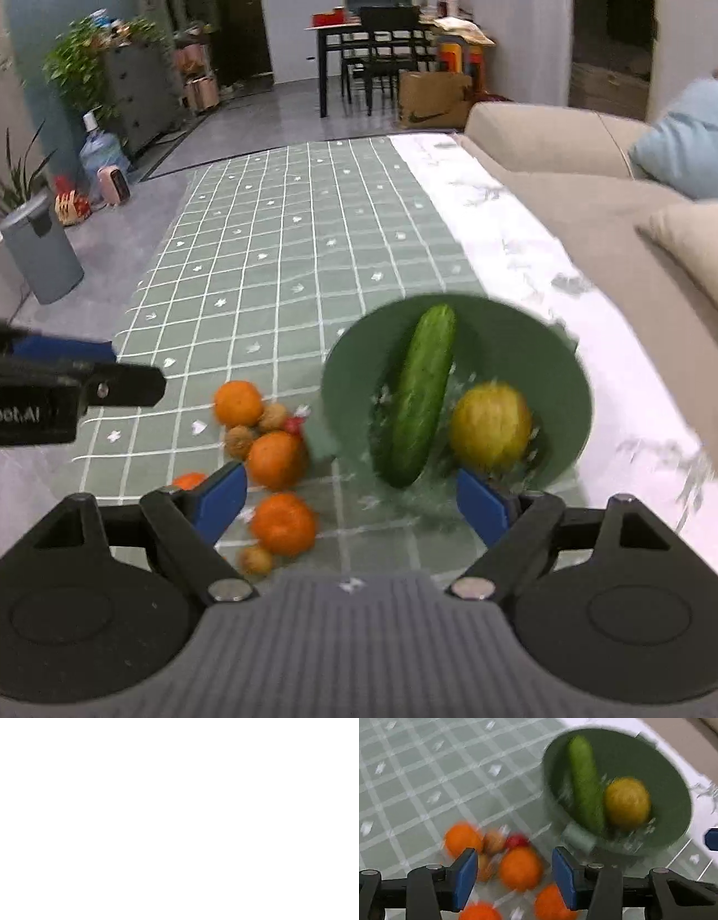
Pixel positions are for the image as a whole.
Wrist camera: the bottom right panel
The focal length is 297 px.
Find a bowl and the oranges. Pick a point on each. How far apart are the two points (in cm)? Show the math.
Bowl: at (664, 773), depth: about 36.6 cm
Oranges: at (521, 868), depth: about 29.0 cm
Gap in the image plane: about 22.0 cm
Depth gap = 36.6 - 29.0 = 7.6 cm
Total distance = sqrt(gap in the image plane^2 + depth gap^2) = sqrt(22.0^2 + 7.6^2) = 23.3 cm
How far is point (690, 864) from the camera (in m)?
0.345
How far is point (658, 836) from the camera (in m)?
0.345
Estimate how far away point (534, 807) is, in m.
0.389
